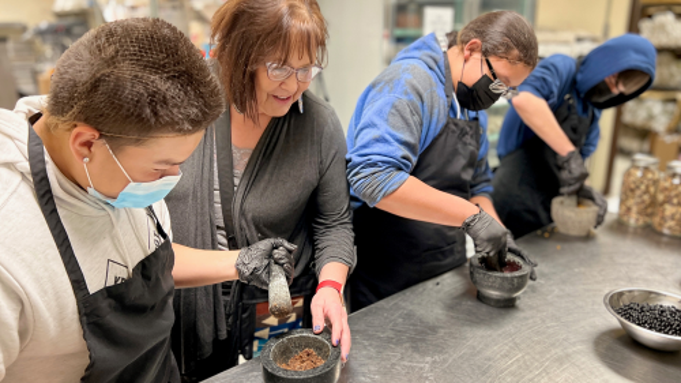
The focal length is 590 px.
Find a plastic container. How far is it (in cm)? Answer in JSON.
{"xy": [639, 191], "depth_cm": 183.7}
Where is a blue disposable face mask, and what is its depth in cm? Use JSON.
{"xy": [135, 190], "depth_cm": 88.6}
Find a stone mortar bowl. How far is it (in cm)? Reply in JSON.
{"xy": [499, 282], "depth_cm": 130.8}
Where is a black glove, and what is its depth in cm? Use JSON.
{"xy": [488, 237], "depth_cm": 131.9}
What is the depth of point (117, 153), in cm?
84.4
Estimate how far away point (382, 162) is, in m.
1.261
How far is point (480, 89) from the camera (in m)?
1.370
